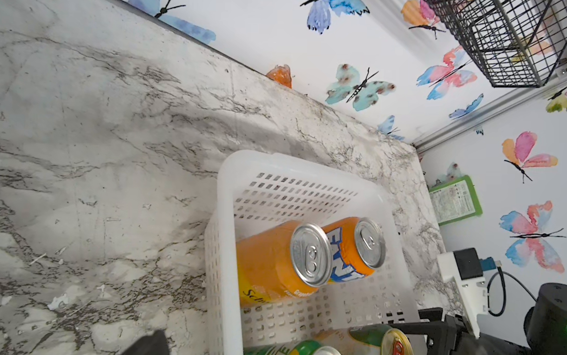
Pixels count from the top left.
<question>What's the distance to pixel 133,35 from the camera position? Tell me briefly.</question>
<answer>38 cm.</answer>
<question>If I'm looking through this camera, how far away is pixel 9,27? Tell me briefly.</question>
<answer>Roughly 30 cm.</answer>
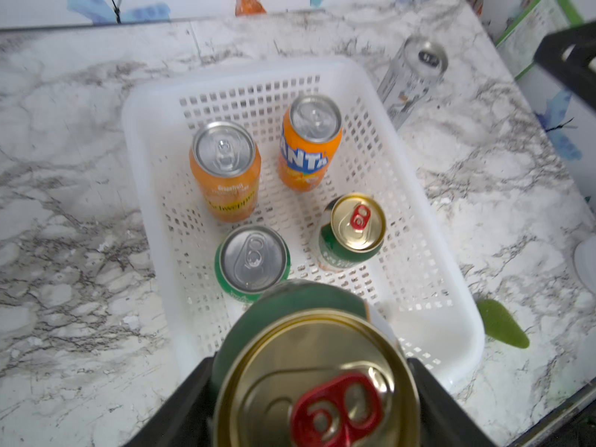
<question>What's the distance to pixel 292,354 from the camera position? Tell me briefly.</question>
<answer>7 cm.</answer>
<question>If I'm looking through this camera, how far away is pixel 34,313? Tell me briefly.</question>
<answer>Roughly 27 cm.</answer>
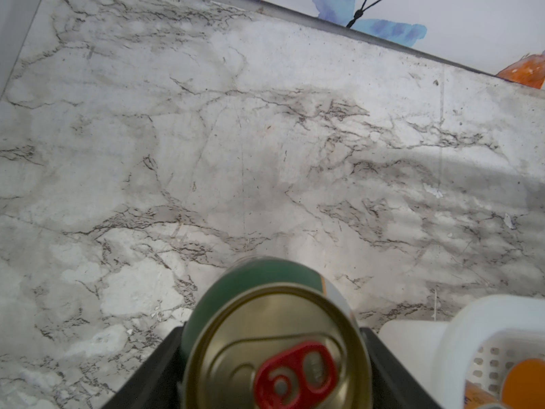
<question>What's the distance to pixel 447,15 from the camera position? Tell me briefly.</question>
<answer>22 cm.</answer>
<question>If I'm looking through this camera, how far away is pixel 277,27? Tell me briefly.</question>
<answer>Roughly 22 cm.</answer>
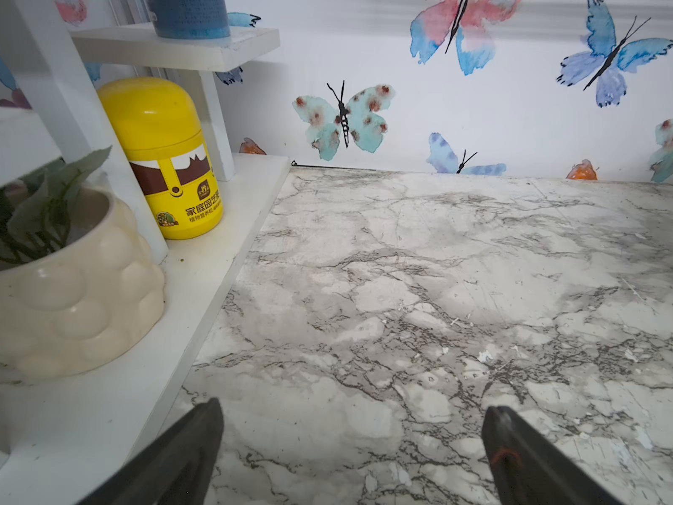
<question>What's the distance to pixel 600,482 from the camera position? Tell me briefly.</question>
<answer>15 cm.</answer>
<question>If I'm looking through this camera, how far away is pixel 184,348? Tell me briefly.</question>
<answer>Roughly 20 cm.</answer>
